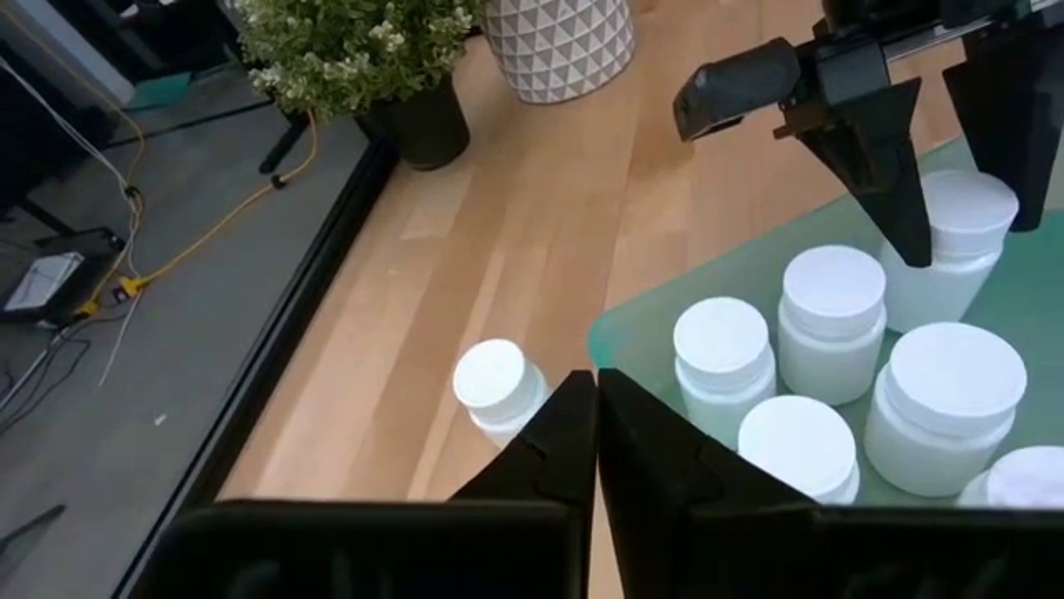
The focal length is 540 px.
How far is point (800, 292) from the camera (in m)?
0.207
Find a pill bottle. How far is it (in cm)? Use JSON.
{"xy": [951, 381], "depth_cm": 16.8}
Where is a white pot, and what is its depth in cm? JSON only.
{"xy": [562, 40], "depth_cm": 44.0}
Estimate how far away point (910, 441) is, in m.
0.180
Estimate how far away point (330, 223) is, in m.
0.464
